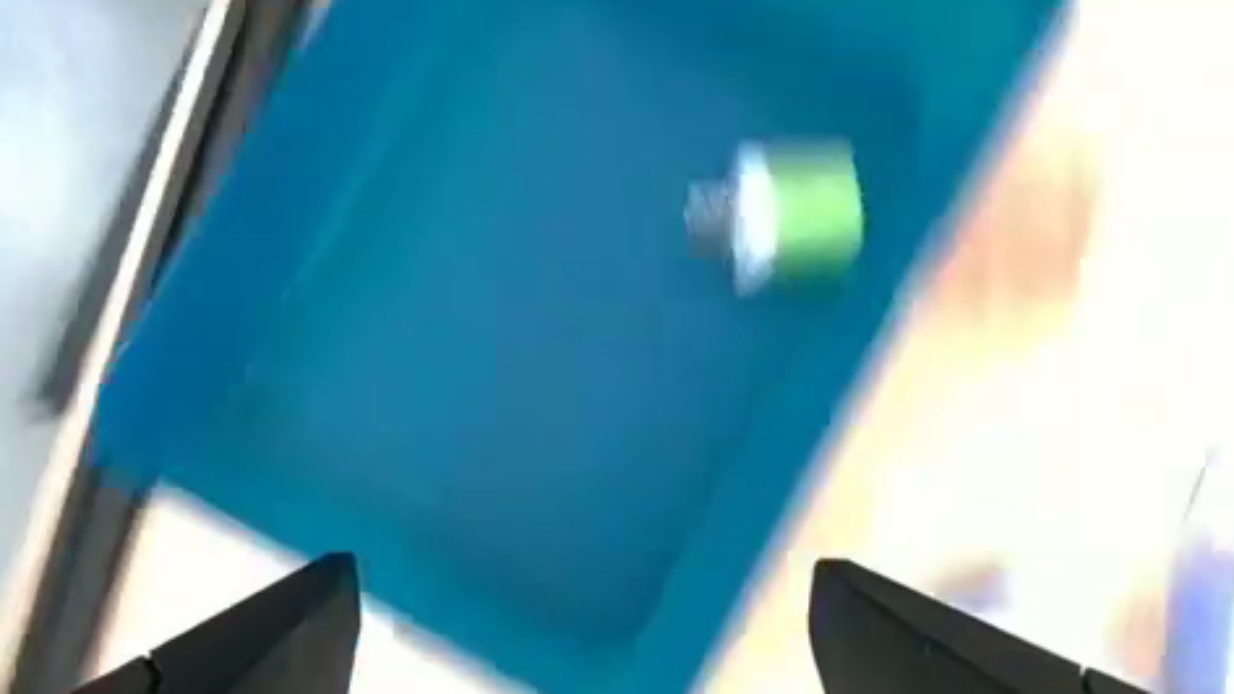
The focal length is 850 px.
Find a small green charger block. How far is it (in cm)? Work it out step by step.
Location: (776, 215)
Edge pixels: (689, 231), (860, 195)
Span in the image = √((860 - 689)² + (231 - 195)²) = 175 px
True span ≈ 5.6 cm
Depth = focal length · true span / span in the image = 850 · 5.6 / 175 = 27.2 cm
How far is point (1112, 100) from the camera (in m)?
0.283
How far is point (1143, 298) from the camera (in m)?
0.279
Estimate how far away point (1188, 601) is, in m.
0.274
